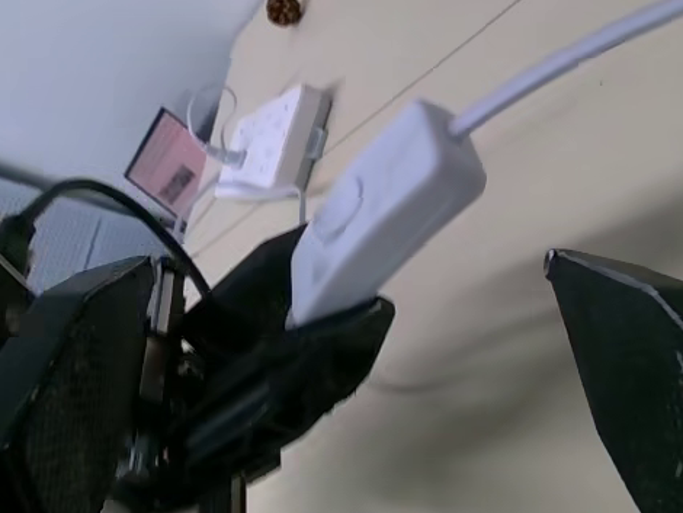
So how far is the spot at 603,353 from the spot at 462,194?
(a) 2.8 inches (b) 0.7 inches (c) 1.4 inches (d) 5.4 inches
c
If you measured from the camera, would the spot at 545,116 or the spot at 324,324 be closer?
(a) the spot at 324,324 (b) the spot at 545,116
a
Tell me the distance from the viewpoint to the spot at 71,317.
(a) 2.7 inches (b) 1.5 inches
a
Which is further off, the spot at 457,396 or the spot at 462,194?
(a) the spot at 457,396 (b) the spot at 462,194
a
distance from camera to the spot at 369,89?
(a) 16.1 inches (b) 7.5 inches (c) 1.6 inches (d) 3.5 inches
a
The spot at 603,353 closer than 5 inches to the lens?
(a) No (b) Yes
b
